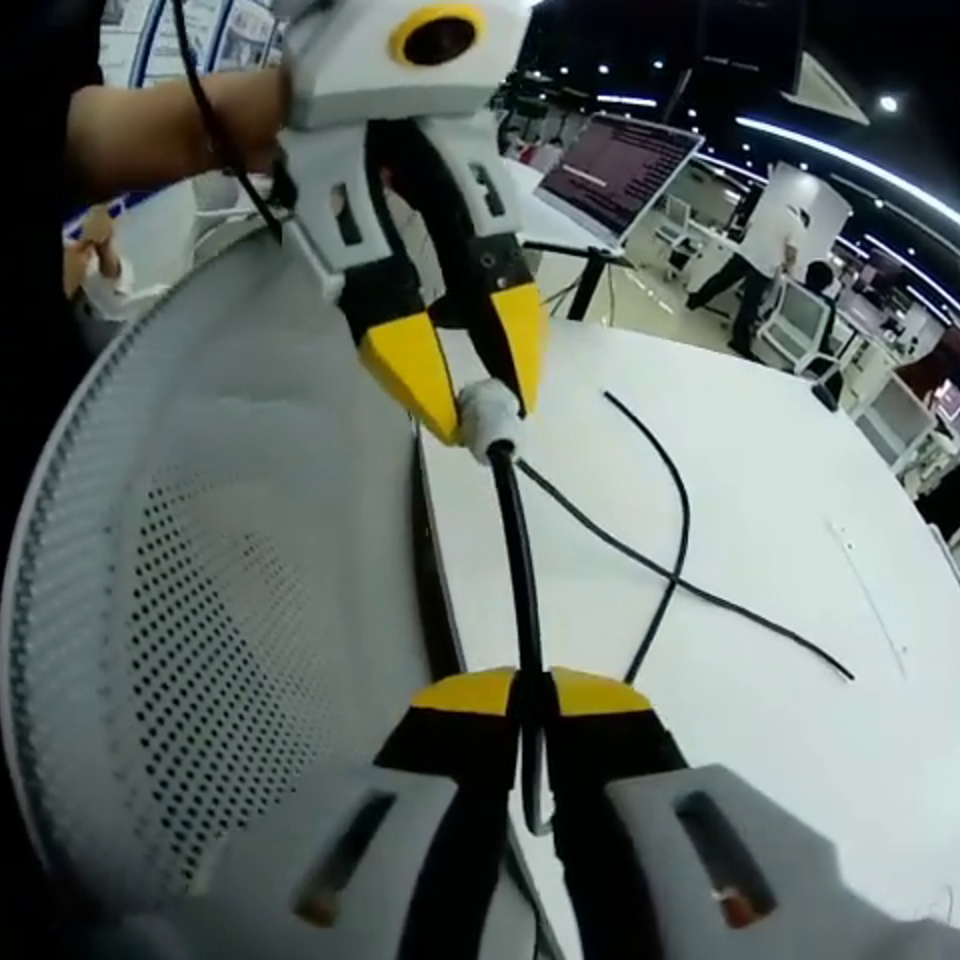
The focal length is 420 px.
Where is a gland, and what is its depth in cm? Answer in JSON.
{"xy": [487, 417], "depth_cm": 13.0}
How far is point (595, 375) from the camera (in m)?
0.577
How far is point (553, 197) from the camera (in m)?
0.685
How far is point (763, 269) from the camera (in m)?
2.878
